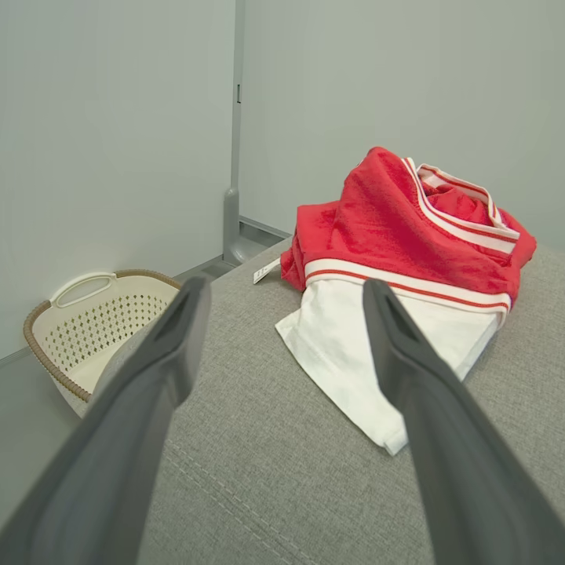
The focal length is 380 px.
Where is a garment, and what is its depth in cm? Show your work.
Pixel: (416, 230)
Edge pixels: (304, 206), (477, 357)
Apparent size = √((477 − 304)² + (357 − 206)²) = 230 px
Actual size ≈ 18.6 cm
Depth = focal length × actual size ÷ apparent size = 380 × 18.6 ÷ 230 = 30.7 cm
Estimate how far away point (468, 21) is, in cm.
67.1
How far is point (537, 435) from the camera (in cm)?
22.9
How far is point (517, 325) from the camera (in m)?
0.31
